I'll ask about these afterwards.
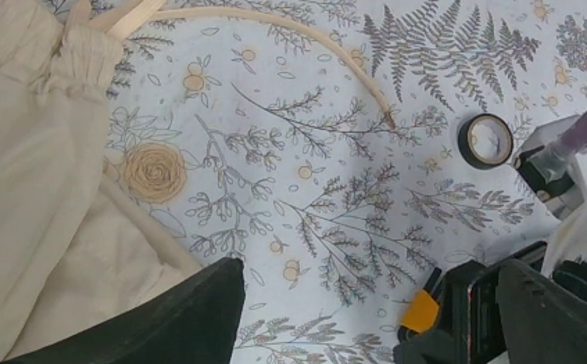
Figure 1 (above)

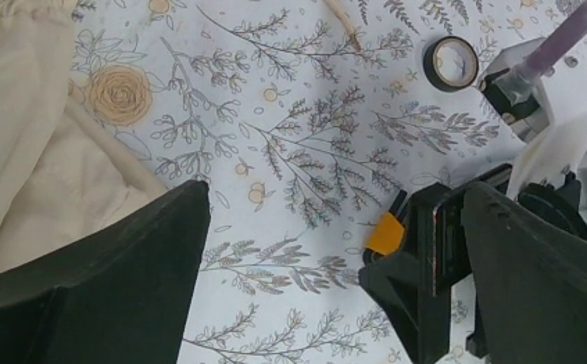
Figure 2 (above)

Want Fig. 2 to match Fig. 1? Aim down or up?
up
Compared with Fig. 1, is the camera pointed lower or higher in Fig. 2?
lower
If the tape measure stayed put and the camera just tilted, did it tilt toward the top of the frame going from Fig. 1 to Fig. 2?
no
